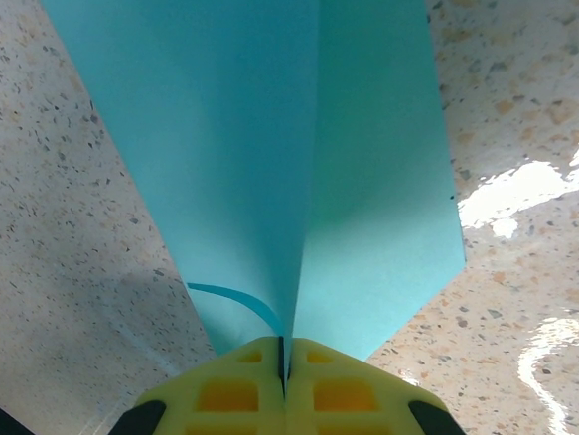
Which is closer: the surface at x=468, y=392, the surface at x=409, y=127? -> the surface at x=409, y=127
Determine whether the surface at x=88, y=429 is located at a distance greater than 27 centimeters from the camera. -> yes
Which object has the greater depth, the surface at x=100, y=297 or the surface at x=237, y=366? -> the surface at x=100, y=297
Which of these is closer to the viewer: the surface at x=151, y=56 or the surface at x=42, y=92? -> the surface at x=151, y=56
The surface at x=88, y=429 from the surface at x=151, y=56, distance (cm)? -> 41.0 centimeters
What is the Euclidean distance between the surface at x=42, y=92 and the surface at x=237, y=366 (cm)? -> 11.2 centimeters
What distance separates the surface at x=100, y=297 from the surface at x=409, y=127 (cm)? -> 17.5 centimeters
